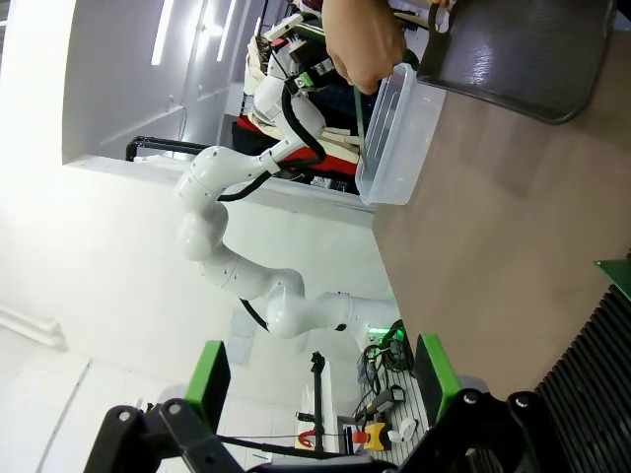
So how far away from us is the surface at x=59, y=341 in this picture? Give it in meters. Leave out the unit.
2.660
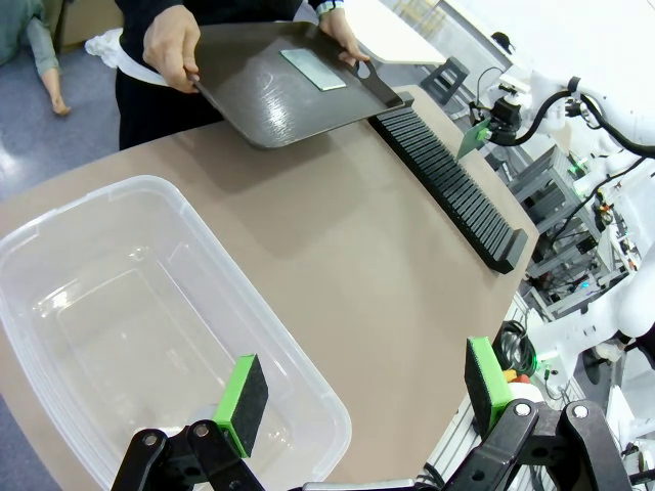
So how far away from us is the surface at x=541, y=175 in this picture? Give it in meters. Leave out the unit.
2.218
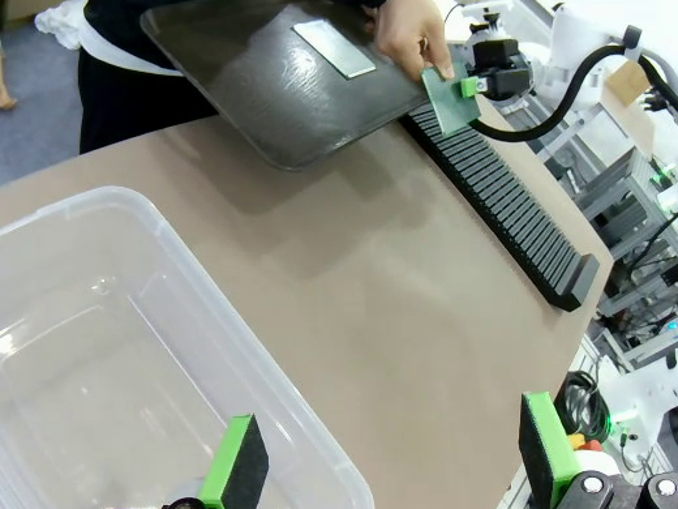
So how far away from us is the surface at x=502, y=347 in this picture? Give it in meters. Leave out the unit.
0.633
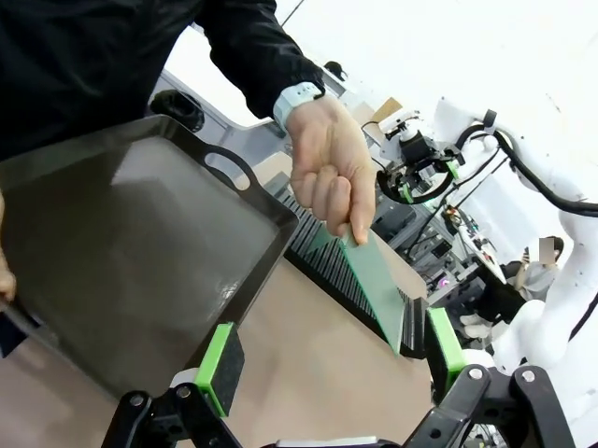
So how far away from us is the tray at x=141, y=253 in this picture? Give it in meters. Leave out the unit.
0.345
